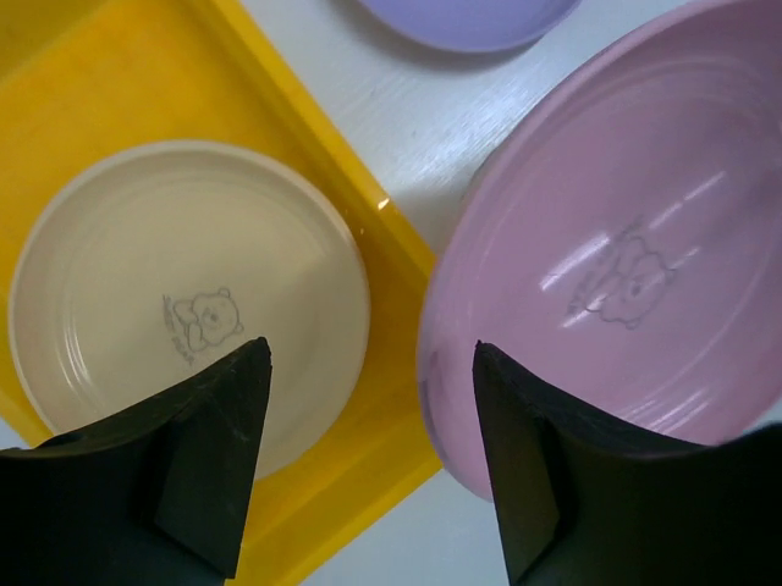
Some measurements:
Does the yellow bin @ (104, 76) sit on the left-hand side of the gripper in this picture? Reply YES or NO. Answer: YES
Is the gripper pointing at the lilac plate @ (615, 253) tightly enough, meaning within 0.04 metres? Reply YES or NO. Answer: NO
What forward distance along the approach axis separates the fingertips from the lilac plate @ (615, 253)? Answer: 0.044 metres
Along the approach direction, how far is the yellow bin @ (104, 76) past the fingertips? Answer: 0.220 metres
